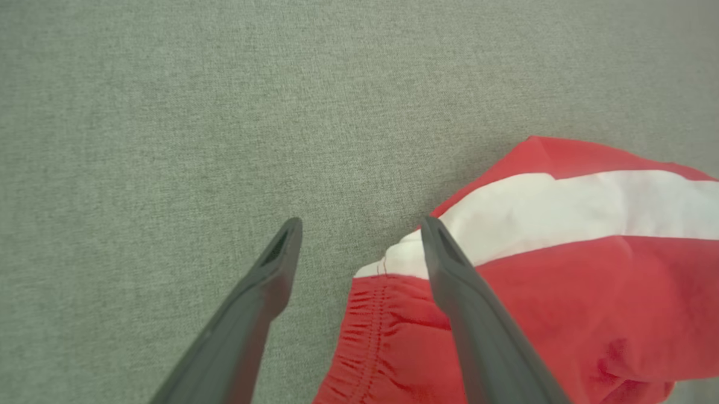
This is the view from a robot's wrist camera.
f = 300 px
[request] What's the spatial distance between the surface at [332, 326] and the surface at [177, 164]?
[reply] About 10.8 centimetres
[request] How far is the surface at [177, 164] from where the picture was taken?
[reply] About 13.8 centimetres
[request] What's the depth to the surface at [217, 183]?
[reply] About 14.0 centimetres
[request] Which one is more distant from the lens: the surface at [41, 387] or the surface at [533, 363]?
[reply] The surface at [41, 387]
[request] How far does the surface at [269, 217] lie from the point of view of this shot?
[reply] About 14.2 centimetres
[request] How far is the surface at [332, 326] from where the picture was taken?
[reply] About 13.9 centimetres
